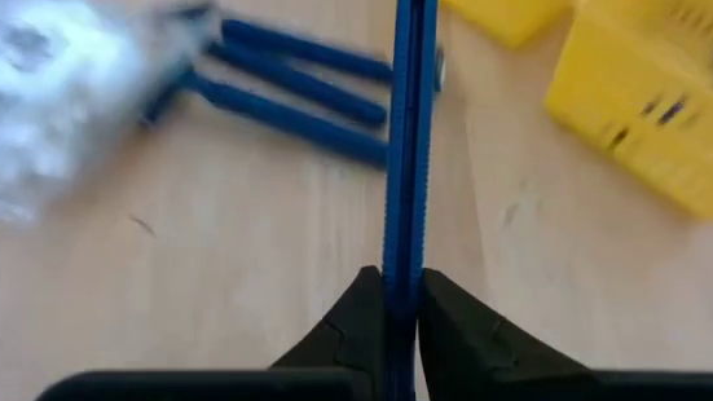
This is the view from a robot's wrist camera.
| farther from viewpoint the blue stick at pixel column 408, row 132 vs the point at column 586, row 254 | point at column 586, row 254 |
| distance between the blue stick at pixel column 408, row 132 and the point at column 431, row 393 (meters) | 0.05 |
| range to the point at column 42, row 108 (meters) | 0.14 |
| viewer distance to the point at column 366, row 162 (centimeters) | 18 |
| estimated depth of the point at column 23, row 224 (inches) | 6 |
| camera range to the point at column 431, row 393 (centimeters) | 8 |
